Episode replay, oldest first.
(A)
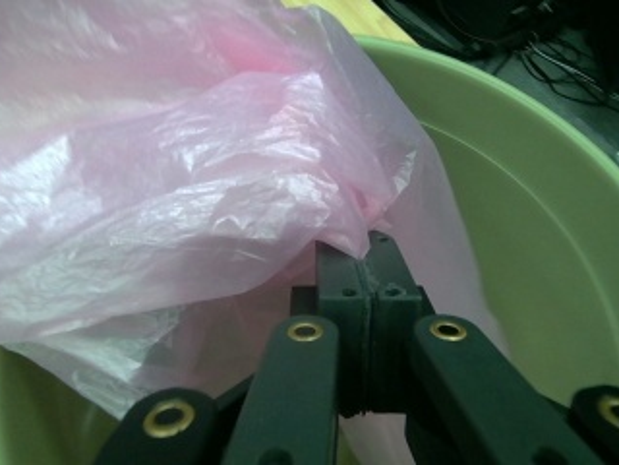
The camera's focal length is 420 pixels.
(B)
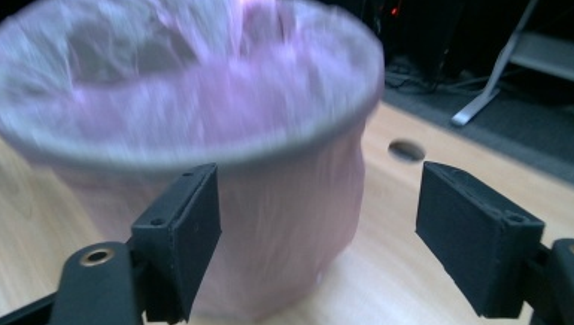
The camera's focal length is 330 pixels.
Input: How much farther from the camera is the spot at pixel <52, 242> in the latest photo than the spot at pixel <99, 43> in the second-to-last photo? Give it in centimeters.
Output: 20.4
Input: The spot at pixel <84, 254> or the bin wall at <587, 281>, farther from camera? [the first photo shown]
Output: bin wall at <587, 281>
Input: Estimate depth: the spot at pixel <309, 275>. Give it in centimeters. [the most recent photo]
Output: 26.4
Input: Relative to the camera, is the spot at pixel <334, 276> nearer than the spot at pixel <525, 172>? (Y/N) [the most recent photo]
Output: Y
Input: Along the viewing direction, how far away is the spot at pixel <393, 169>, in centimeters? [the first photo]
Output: 14.1
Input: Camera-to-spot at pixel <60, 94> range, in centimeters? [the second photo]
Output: 18.8
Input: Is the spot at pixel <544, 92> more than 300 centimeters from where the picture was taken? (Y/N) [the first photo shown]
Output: N
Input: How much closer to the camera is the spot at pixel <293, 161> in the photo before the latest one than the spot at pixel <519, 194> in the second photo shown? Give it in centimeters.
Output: 28.9
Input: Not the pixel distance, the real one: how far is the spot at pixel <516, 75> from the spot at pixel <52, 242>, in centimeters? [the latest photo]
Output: 218.5
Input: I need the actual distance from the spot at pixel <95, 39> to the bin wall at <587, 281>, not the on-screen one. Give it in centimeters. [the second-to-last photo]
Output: 19.3
